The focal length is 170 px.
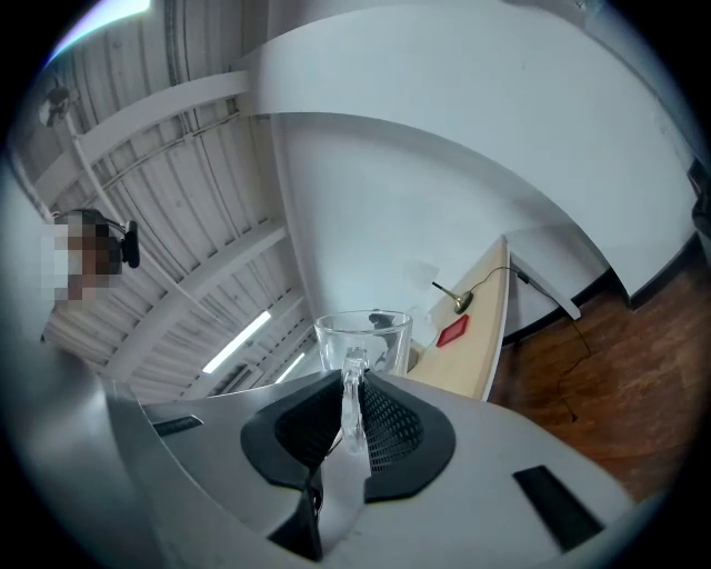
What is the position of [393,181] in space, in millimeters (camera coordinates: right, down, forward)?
(257, -714, 1010)

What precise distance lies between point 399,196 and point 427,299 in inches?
38.42

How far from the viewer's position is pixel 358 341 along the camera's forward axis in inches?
4.29

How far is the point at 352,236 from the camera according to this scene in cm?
163.7

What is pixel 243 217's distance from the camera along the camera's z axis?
1822 mm

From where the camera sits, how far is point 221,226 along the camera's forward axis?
1.64m

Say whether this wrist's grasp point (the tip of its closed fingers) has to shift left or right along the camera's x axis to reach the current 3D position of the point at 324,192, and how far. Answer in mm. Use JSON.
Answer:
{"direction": "left", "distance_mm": 286}

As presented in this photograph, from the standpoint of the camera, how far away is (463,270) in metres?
1.10

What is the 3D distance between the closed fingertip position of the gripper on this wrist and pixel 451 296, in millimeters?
887

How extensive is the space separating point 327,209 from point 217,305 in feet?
7.25

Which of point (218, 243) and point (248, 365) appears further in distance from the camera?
point (248, 365)

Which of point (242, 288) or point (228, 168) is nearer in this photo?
point (228, 168)

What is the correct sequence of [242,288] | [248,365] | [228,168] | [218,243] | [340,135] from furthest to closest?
[248,365] > [242,288] > [218,243] > [228,168] > [340,135]

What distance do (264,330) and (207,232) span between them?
2215 mm

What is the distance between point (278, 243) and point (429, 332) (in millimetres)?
2588

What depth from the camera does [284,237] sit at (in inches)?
90.07

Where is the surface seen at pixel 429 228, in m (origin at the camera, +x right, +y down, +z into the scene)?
(0.512, -0.411, 1.079)

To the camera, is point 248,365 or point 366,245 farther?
point 248,365

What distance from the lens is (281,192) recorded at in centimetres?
164.1

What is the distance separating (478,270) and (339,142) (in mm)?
1301

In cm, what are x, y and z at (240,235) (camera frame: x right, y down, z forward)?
(-153.4, -69.8, 193.0)

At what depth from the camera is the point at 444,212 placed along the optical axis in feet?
3.07

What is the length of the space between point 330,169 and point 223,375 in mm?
3845

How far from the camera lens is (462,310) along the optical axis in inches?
30.33

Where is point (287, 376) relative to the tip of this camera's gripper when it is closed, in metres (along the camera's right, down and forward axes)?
(-2.077, 2.651, 4.454)

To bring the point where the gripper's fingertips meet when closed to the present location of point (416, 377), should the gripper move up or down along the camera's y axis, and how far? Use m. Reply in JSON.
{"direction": "down", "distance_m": 0.428}

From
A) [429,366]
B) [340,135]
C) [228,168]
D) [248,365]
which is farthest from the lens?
[248,365]
